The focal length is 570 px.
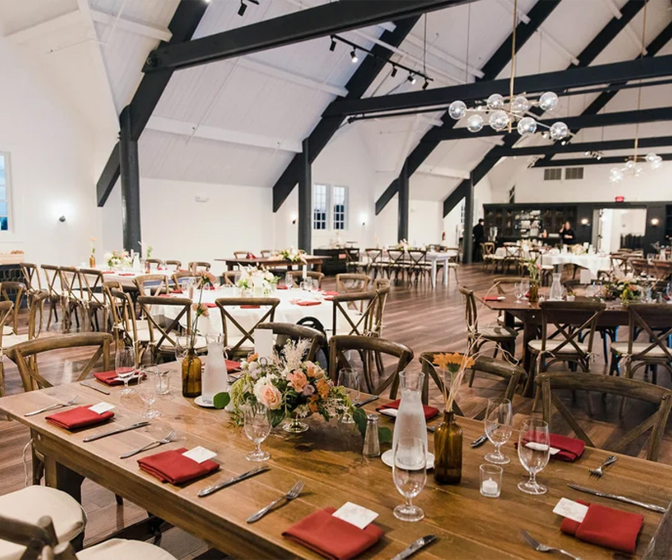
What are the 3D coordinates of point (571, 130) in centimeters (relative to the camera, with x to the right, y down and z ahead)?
(719, -458, 1736)

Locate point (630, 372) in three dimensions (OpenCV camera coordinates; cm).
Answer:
(234, 73, 452)

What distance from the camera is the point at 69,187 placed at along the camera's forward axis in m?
11.0

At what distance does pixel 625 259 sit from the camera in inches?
424

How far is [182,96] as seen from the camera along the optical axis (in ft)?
35.6

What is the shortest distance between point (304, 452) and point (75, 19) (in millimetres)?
8906

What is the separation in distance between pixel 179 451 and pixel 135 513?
1.34 meters

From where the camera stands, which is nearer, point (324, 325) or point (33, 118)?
point (324, 325)

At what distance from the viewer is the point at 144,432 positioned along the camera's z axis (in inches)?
80.1

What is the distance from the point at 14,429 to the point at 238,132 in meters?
9.61

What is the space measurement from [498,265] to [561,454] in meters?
17.3

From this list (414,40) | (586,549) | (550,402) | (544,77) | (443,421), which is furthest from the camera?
(414,40)

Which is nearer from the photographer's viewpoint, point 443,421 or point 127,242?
point 443,421

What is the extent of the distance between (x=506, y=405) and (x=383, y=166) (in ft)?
52.9

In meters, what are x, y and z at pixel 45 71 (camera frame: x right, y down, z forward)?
(-5.17, -3.71, 10.12)

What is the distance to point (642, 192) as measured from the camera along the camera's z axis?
19469mm

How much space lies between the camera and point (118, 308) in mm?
6809

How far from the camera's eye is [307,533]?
4.48 ft

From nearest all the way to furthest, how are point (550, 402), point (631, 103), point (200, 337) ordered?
point (550, 402), point (200, 337), point (631, 103)

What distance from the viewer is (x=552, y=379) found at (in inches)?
91.9

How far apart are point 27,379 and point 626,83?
15977 millimetres

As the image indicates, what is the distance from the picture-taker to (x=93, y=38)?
857 cm

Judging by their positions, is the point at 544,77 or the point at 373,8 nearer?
the point at 373,8
